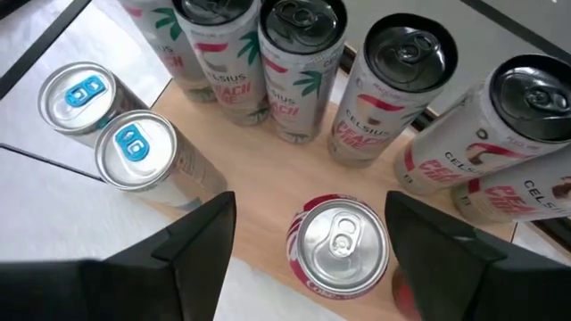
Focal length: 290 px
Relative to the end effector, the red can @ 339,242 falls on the right.
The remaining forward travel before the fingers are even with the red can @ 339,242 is 44 mm.
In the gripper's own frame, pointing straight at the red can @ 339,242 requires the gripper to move down.
